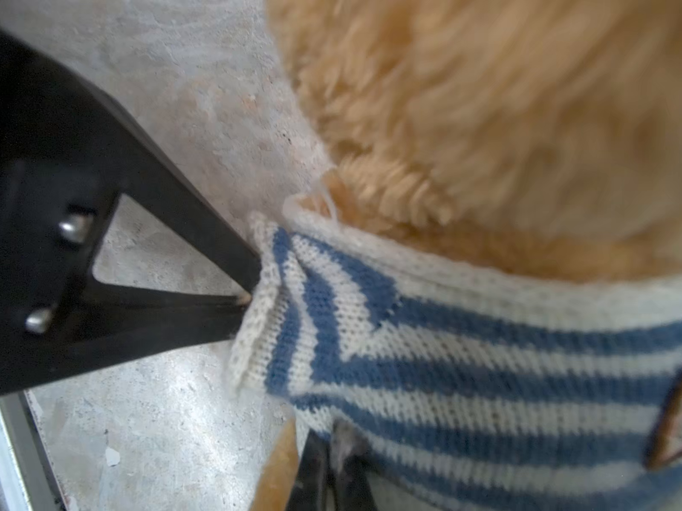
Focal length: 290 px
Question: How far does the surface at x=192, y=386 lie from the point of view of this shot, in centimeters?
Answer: The depth is 14.1 centimeters.

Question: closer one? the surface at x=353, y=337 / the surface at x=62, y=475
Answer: Pretty sure it's the surface at x=353, y=337.

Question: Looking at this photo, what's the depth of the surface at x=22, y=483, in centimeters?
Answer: Roughly 12.0 centimeters from the viewpoint.

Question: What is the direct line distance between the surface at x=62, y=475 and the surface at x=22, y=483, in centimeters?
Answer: Roughly 1.7 centimeters in a straight line.

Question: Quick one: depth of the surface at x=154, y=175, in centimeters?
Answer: 6.2 centimeters from the camera.

